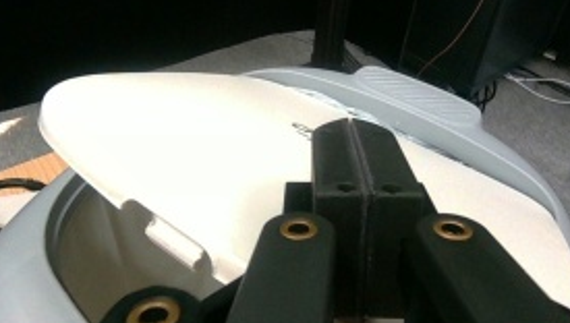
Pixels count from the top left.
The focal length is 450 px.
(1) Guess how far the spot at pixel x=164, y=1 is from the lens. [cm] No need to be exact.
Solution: 140
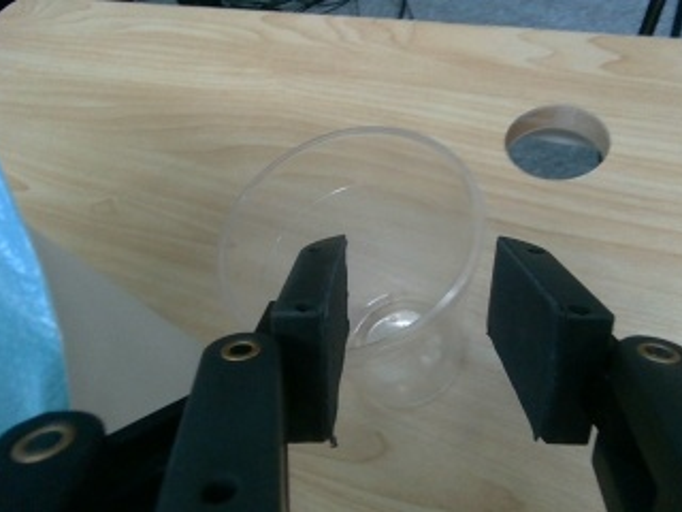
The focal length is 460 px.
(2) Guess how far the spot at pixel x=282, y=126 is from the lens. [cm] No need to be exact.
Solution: 29
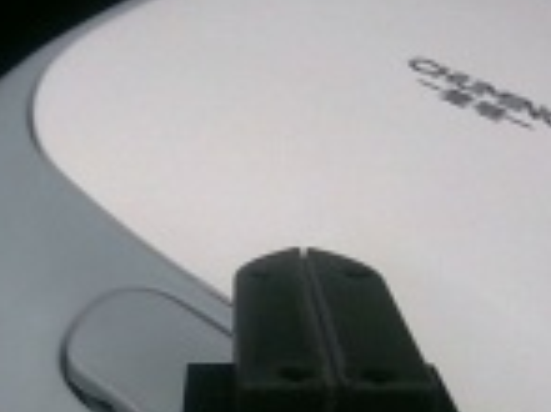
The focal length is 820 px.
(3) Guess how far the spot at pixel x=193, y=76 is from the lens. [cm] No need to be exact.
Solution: 18
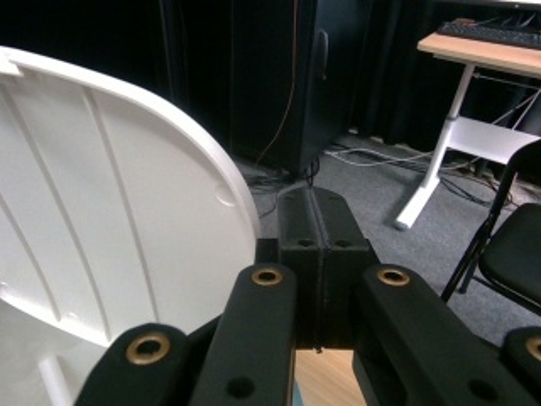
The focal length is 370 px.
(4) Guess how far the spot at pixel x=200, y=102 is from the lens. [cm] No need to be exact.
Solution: 159
